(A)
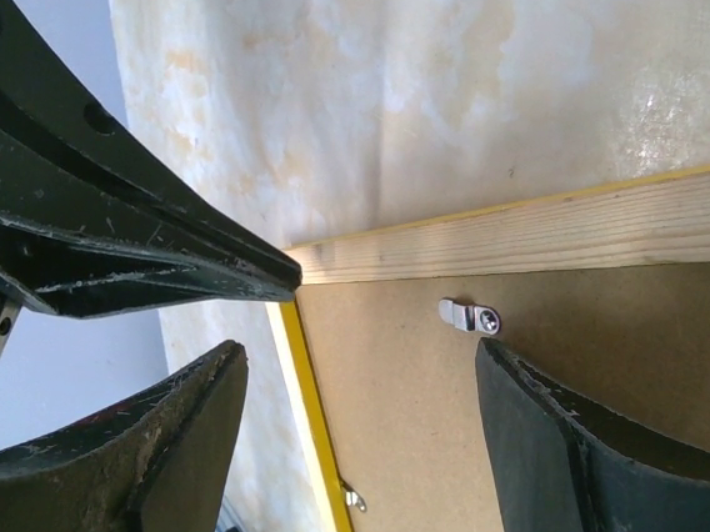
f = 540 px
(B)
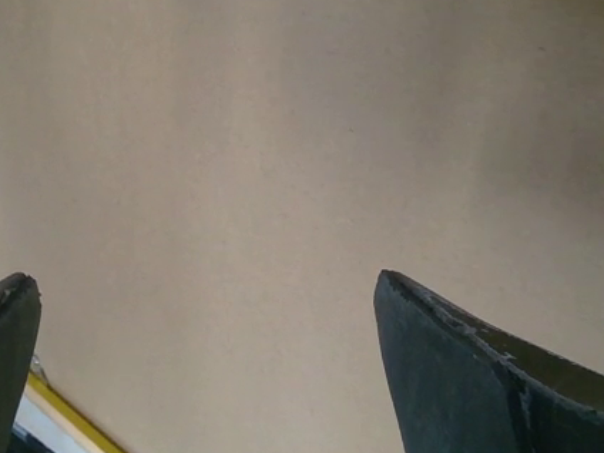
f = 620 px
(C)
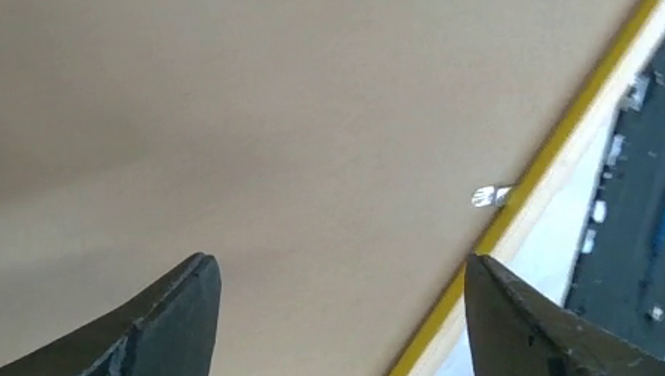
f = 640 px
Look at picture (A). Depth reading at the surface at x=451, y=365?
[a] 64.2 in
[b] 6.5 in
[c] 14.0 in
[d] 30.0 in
b
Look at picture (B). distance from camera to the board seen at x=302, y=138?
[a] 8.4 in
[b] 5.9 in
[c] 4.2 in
a
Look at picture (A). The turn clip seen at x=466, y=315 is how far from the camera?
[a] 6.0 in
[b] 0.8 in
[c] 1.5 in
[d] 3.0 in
a
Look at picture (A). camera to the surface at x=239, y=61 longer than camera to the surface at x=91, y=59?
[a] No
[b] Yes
a
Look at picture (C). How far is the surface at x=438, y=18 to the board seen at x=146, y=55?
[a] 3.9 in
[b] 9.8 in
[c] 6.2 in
a
